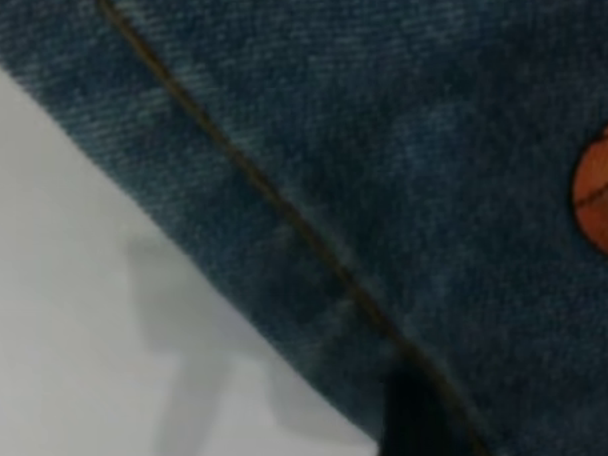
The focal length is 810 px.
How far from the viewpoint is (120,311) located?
0.131m

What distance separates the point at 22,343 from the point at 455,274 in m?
0.073

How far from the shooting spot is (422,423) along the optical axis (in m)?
0.107

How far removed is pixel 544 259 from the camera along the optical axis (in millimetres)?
121

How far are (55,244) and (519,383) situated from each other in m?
0.075

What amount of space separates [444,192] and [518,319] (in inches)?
0.90

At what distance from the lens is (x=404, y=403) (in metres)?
0.113

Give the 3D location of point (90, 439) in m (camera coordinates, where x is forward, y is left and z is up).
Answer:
(0.147, 0.038, -0.038)

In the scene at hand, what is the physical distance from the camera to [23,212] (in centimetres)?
12.5

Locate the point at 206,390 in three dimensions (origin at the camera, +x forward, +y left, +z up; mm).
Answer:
(136, 16, -27)

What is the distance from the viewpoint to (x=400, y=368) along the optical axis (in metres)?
0.125

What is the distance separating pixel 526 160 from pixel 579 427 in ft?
0.142

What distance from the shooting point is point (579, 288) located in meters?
0.123

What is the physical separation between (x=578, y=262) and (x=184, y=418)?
6.9cm

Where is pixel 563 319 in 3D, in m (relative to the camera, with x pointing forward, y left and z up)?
(0.123, -0.039, -0.014)

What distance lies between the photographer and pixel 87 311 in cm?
13.2

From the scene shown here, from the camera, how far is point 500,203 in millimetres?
119

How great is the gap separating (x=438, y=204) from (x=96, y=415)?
2.80 inches
